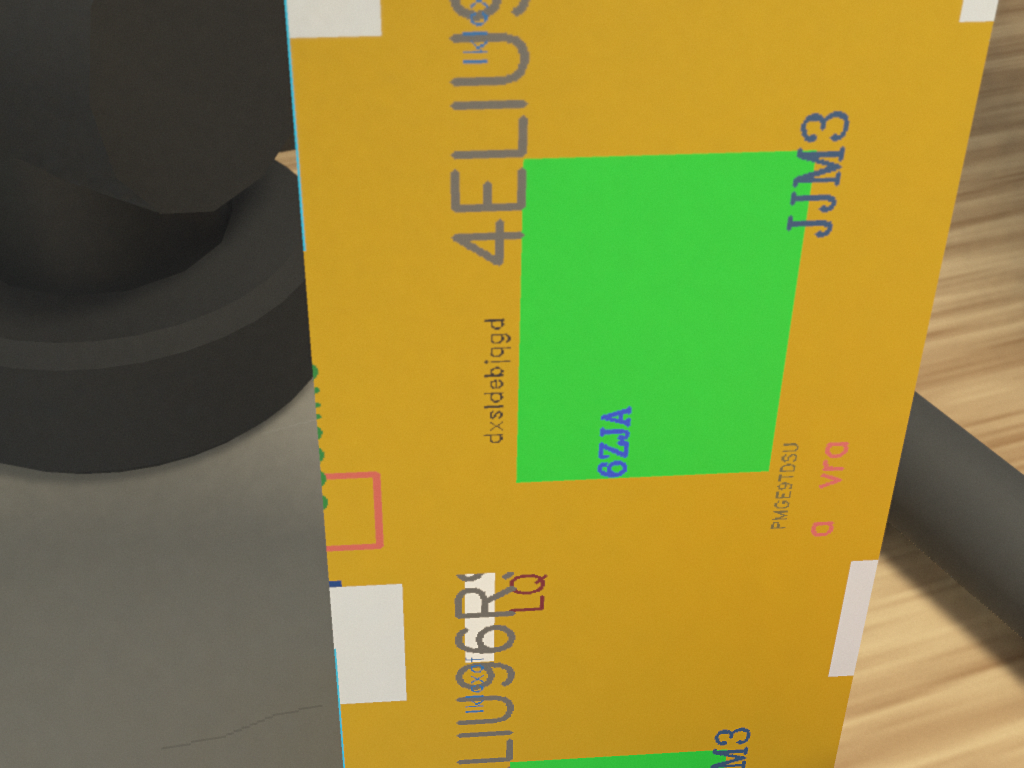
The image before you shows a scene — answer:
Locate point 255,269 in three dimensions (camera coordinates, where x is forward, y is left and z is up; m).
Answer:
(0.345, 0.055, 0.025)

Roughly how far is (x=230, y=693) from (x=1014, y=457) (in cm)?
17.9

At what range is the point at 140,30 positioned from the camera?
0.943ft

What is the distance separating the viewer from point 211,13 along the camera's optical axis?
0.30 m

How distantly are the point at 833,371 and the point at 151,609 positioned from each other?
17.4 cm

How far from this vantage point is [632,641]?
0.686 feet

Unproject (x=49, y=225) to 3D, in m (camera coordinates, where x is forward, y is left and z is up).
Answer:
(0.325, 0.094, 0.032)

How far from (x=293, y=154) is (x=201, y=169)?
5.65 inches

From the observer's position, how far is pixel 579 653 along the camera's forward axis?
210mm

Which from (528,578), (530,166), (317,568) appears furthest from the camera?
(317,568)

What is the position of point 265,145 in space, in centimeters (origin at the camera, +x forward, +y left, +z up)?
(33.4, 5.1, 5.0)

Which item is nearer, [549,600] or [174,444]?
[549,600]

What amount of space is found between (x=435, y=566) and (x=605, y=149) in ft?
0.20

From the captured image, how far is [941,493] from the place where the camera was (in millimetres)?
314

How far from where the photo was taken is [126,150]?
11.60 inches

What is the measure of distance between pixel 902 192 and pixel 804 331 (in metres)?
0.02

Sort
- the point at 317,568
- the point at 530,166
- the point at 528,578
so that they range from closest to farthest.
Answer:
1. the point at 530,166
2. the point at 528,578
3. the point at 317,568

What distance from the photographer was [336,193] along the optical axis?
164 millimetres

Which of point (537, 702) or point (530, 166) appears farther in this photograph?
point (537, 702)

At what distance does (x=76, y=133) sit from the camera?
290mm

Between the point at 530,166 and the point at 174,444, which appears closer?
the point at 530,166

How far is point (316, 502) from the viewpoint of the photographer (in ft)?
1.11

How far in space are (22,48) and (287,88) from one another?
0.06 meters
